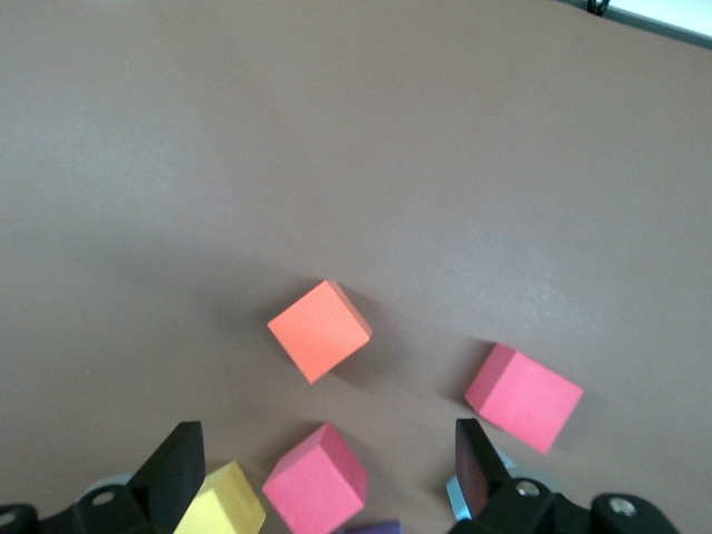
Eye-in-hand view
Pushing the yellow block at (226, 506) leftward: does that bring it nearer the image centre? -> no
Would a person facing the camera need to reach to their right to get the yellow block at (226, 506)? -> yes
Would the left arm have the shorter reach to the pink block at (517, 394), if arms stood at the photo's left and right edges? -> no
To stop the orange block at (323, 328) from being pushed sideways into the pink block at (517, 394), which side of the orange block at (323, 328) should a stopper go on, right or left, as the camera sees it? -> right
